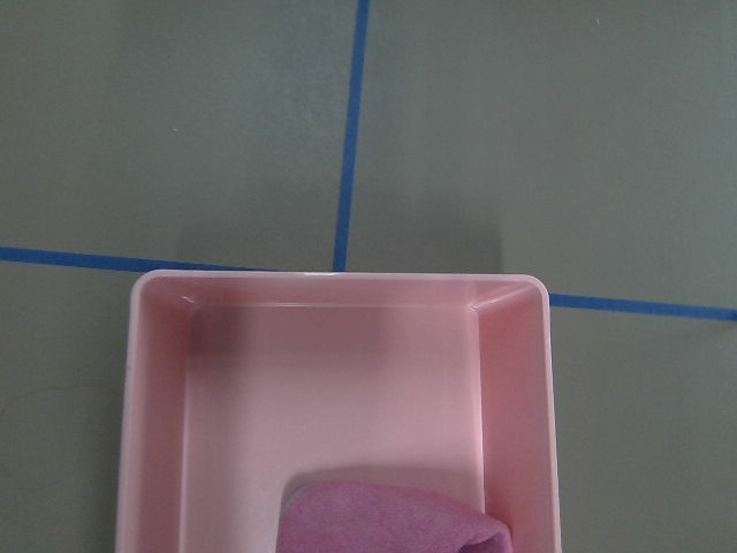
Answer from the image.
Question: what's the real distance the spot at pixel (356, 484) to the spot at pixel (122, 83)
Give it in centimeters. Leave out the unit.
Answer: 35.7

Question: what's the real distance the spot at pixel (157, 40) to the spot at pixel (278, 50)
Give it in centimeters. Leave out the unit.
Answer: 9.6

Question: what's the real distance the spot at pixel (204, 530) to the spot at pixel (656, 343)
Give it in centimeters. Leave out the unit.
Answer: 38.3

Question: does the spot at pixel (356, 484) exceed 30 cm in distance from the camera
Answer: Yes.

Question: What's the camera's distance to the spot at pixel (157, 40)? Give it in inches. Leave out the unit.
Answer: 16.9

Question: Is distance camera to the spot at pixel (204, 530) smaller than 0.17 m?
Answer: No.

